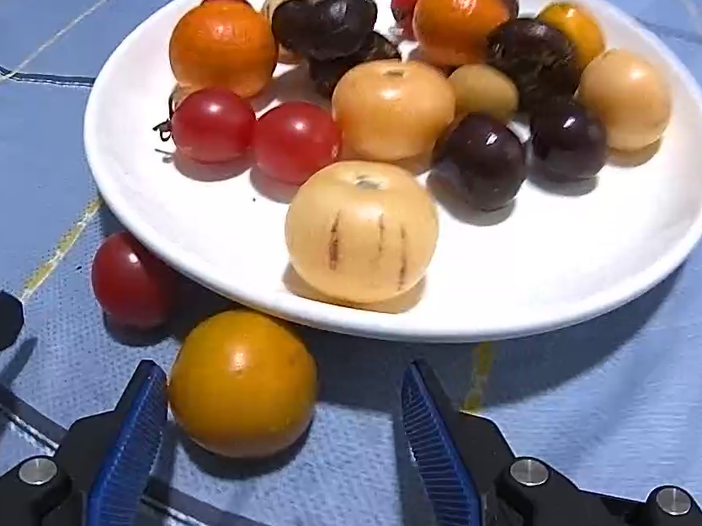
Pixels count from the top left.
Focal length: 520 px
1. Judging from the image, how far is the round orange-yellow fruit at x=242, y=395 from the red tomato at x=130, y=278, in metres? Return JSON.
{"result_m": 0.056}
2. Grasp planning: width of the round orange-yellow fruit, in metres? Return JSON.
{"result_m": 0.036}
